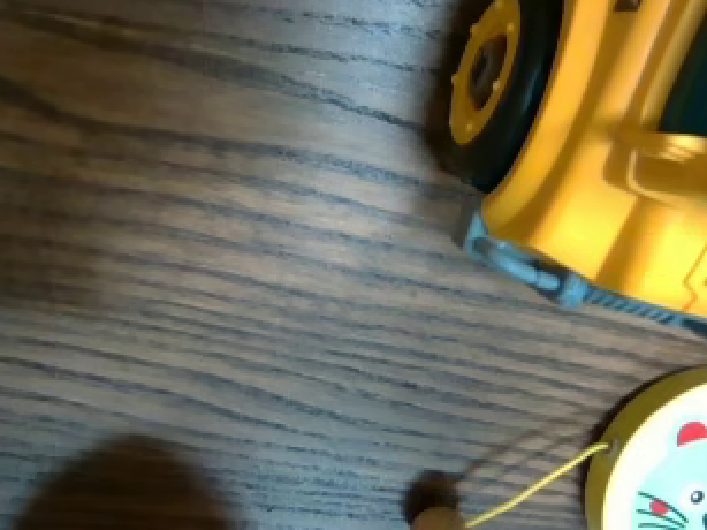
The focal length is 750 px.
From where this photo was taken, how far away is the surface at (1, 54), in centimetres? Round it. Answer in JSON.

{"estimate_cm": 12}

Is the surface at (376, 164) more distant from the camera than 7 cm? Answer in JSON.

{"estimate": true}

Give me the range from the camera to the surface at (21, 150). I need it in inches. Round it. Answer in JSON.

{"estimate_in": 5}

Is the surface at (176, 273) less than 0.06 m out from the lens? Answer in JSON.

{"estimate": false}

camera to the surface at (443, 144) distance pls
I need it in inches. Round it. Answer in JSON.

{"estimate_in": 5}

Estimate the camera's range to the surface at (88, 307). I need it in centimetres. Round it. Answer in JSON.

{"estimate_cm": 13}

